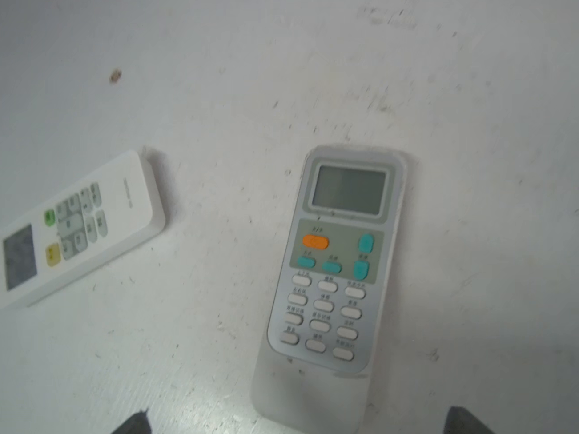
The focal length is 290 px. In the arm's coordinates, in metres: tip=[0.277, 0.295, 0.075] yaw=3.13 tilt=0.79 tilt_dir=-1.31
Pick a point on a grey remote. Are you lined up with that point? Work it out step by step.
Grey remote: pixel (335, 276)
Spot straight below the gripper: (311, 408)
Offset right in the picture ≈ 0.014 m
Offset up in the picture ≈ 0.056 m
Picture right, in the arm's axes = (cos(yaw), sin(yaw)) = (cos(3.13), sin(3.13)) = (-1.000, 0.012)
Picture up, in the arm's axes = (-sin(yaw), cos(yaw)) = (-0.012, -1.000)
Move = offset right × picture right + offset up × picture up = 0.014 × (-1.000, 0.012) + 0.056 × (-0.012, -1.000) = (-0.015, -0.056) m
New position = tip + move = (0.277, 0.295) + (-0.015, -0.056) = (0.262, 0.239) m
Distance to move = √((-0.015)² + (-0.056)²) = 0.058 m
Lined up (within 0.02 m)? 0.058 ≥ 0.02, so no
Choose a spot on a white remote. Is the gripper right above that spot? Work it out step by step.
White remote: pixel (76, 230)
Spot straight below the gripper: (311, 408)
Offset right in the picture ≈ -0.153 m
Offset up in the picture ≈ 0.096 m
Picture right, in the arm's axes = (cos(yaw), sin(yaw)) = (cos(3.13), sin(3.13)) = (-1.000, 0.012)
Picture up, in the arm's axes = (-sin(yaw), cos(yaw)) = (-0.012, -1.000)
Move = offset right × picture right + offset up × picture up = -0.153 × (-1.000, 0.012) + 0.096 × (-0.012, -1.000) = (0.152, -0.098) m
New position = tip + move = (0.277, 0.295) + (0.152, -0.098) = (0.429, 0.197) m
Distance to move = √(0.152² + (-0.098)²) = 0.181 m
Lined up (within 0.02 m)? 0.181 ≥ 0.02, so no
